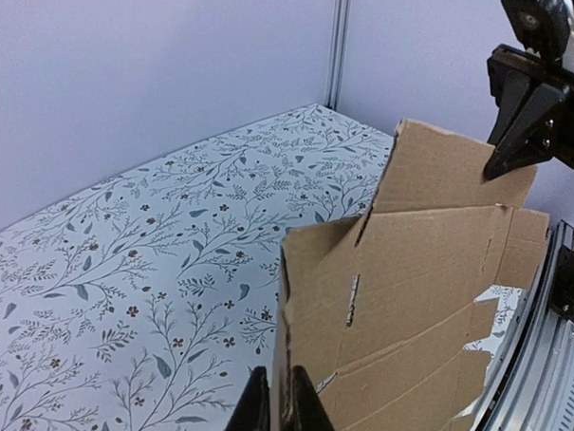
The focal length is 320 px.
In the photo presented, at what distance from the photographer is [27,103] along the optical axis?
1.313ft

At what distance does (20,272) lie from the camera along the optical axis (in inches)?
15.46

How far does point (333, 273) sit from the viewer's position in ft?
0.429

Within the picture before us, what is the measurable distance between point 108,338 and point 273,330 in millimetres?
211

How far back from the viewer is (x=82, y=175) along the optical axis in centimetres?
54.5

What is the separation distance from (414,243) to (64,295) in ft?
1.478

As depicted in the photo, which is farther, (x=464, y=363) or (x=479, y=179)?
(x=464, y=363)

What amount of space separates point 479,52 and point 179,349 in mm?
799

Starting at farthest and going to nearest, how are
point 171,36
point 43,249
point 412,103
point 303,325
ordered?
point 412,103
point 171,36
point 43,249
point 303,325

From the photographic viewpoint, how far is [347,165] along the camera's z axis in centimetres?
67.1

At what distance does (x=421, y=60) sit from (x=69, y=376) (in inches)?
36.34

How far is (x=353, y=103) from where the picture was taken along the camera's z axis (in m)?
0.918

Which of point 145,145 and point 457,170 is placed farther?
point 145,145

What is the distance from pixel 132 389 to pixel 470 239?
0.366 meters

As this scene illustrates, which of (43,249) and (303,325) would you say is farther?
(43,249)

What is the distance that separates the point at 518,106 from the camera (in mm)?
175

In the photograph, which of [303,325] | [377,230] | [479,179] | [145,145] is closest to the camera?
[303,325]

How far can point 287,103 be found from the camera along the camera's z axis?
2.800 ft

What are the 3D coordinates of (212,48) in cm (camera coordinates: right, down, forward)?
(-15.5, -35.2, 60.9)

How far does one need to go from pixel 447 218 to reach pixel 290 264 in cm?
12.5

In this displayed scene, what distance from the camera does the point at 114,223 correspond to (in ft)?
1.628

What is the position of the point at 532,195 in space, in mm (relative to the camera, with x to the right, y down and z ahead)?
(580, -47, 612)

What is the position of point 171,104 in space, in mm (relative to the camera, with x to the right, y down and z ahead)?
(-239, -230, 616)
